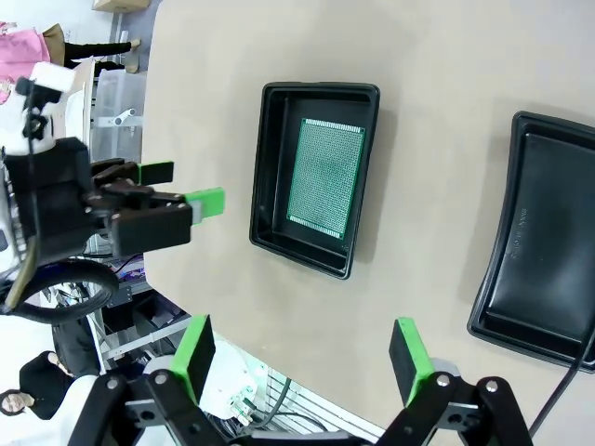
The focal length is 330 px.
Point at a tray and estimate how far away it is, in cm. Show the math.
Pixel: (331, 115)
Endpoints: (302, 263), (322, 82)
Size in pixels = √((322 − 302)² + (263 − 82)²) = 182 px
Real size ≈ 19.1 cm
Depth = focal length × real size ÷ size in pixels = 330 × 19.1 ÷ 182 = 34.6 cm
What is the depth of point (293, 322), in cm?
42.3
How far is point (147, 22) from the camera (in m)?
2.144
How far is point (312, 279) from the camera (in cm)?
39.1
